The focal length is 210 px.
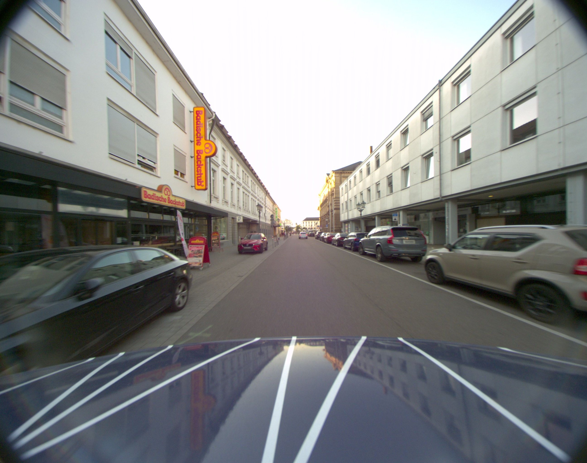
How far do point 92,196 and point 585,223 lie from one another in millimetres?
16671

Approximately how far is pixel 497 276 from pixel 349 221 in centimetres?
3934

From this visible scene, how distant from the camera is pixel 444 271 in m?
5.32

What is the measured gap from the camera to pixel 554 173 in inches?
317

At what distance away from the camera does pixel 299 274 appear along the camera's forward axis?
800cm

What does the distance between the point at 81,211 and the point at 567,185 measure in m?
17.7

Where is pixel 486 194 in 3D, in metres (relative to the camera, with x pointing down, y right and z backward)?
(-2.22, 10.75, -11.58)

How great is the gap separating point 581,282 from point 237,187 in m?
25.9

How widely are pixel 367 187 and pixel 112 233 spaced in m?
27.8

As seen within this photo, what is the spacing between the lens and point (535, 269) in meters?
3.43

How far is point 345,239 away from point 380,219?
38.5 ft

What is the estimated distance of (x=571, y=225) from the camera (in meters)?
7.83

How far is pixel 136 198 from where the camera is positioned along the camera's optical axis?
7.29 m

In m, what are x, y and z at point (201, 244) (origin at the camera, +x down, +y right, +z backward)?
(0.45, -4.00, -8.88)

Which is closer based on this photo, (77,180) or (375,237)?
(77,180)

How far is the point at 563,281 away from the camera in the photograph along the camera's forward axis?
3.09m

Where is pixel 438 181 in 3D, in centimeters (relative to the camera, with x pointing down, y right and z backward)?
(-369, 1012, -1454)

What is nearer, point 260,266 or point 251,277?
point 251,277

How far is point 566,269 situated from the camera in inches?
122

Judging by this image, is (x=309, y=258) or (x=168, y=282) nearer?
(x=168, y=282)

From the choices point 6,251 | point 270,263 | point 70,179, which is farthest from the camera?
point 270,263

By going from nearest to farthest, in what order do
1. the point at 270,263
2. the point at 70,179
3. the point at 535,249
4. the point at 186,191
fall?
the point at 535,249
the point at 70,179
the point at 270,263
the point at 186,191

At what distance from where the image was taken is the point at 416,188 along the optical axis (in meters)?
17.1
